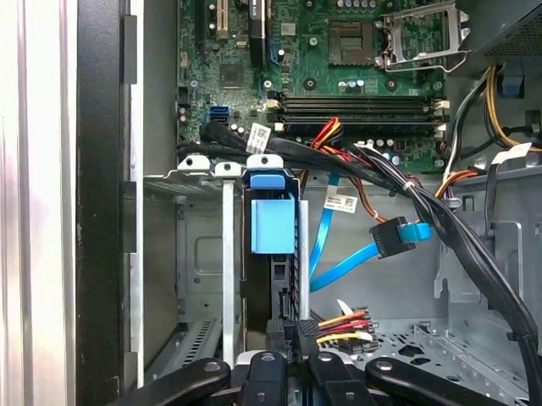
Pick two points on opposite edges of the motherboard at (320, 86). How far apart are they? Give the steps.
Real size ≈ 24.4 cm
Opposite edges: (178, 86), (444, 86)
Apparent size = 444 − 178 = 266 px
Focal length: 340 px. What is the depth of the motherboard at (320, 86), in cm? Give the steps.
Distance from the camera = focal length × real size / apparent size = 340 × 24.4 / 266 = 31.2 cm
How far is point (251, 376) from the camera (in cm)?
9.9
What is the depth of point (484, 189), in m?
0.25
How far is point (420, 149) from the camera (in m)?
0.31
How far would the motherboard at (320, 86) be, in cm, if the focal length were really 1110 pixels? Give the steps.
Distance from the camera = focal length × real size / apparent size = 1110 × 24.4 / 266 = 101.8 cm
